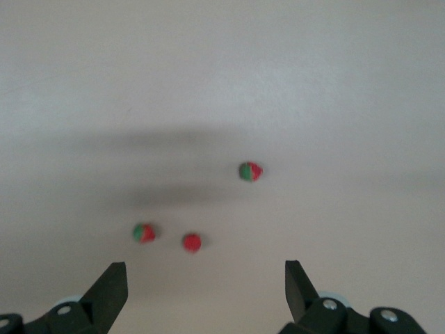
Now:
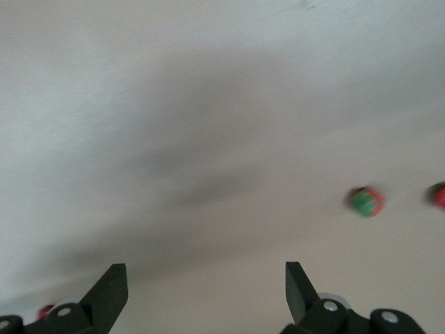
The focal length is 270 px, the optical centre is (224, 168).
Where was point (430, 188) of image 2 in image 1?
[186, 234]
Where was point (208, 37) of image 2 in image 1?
[69, 102]
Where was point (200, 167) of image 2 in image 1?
[43, 178]
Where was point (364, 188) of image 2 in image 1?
[147, 223]
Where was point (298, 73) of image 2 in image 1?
[117, 139]
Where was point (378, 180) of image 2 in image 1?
[155, 220]
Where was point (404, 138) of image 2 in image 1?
[172, 197]
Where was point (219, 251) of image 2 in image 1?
[39, 247]
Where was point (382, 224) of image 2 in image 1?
[156, 253]
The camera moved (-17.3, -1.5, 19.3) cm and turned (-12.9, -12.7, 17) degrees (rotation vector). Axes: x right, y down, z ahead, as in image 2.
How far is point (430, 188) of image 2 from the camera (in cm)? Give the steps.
In image 1: (186, 234)
Lens distortion: small
Corrected for the turn = (186, 234) rotated by (12.9, 12.7, -17) degrees = (257, 172)
Parallax in x = 257 − 430 = -173 px
Pixels from centre = 257 − 224 = 33 px
Depth = (focal length × move right − pixels from centre × move ahead) ÷ parallax = (270 × (-17.3) − 33 × 19.3) ÷ (-173) = (-4671 − 636.9) ÷ (-173) = -5307.9 ÷ (-173) = 30.7 cm
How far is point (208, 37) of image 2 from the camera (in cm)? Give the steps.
In image 1: (69, 102)
Lens distortion: small
Corrected for the turn = (69, 102) rotated by (12.9, 12.7, -17) degrees = (113, 84)
Parallax in x = 113 − 208 = -95 px
Pixels from centre = 113 − 224 = -111 px
Depth = (focal length × move right − pixels from centre × move ahead) ÷ parallax = (270 × (-17.3) − (-111) × 19.3) ÷ (-95) = (-4671 − (-2142.3)) ÷ (-95) = -2528.7 ÷ (-95) = 26.6 cm
